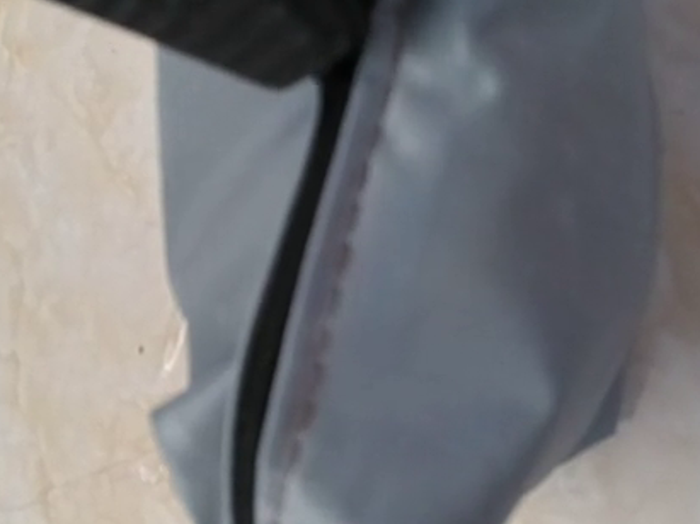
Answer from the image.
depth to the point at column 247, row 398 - 0.089 m
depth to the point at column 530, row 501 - 0.184 m
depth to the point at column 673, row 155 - 0.173 m
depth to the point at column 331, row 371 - 0.086 m
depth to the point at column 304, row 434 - 0.086 m
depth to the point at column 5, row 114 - 0.269 m
